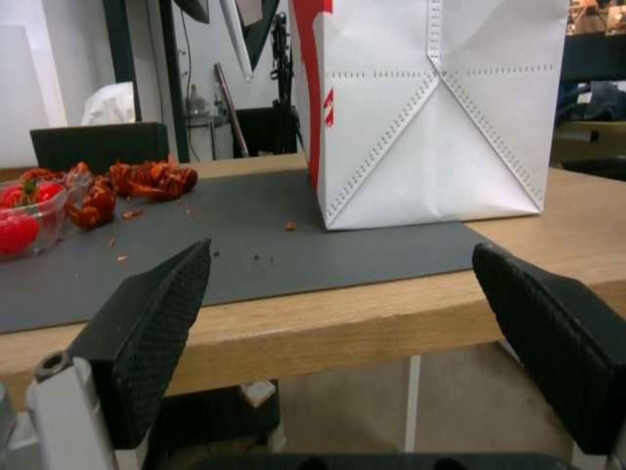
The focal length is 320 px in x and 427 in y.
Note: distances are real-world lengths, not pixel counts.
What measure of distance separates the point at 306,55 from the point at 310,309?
19.8cm

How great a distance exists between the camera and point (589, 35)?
1086 mm

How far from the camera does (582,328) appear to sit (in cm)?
7.3

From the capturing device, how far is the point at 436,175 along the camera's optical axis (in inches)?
10.70

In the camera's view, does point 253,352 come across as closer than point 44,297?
Yes

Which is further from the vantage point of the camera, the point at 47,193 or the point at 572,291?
the point at 47,193

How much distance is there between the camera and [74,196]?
336mm

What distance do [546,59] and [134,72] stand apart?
0.935m

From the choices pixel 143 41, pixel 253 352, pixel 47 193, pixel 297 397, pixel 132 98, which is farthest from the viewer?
pixel 297 397

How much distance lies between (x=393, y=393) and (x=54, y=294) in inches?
48.50

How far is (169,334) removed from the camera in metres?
0.090

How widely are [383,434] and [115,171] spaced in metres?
1.025

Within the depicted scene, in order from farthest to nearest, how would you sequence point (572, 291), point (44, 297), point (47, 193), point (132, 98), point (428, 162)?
point (132, 98) → point (47, 193) → point (428, 162) → point (44, 297) → point (572, 291)

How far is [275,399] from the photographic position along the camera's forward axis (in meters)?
1.173

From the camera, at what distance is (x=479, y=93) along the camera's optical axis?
0.847 ft

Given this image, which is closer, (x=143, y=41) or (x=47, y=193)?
(x=47, y=193)

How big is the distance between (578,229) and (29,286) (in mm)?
428

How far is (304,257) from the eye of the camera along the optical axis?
23.9 centimetres

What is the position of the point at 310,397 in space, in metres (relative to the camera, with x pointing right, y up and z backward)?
(-0.009, -0.483, -1.252)

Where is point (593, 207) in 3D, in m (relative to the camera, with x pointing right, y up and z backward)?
(0.264, 0.019, -0.293)

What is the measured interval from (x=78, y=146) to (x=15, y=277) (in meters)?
0.488

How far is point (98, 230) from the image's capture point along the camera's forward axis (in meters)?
0.340

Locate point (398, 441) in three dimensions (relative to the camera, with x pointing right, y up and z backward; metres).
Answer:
(0.281, -0.507, -1.030)
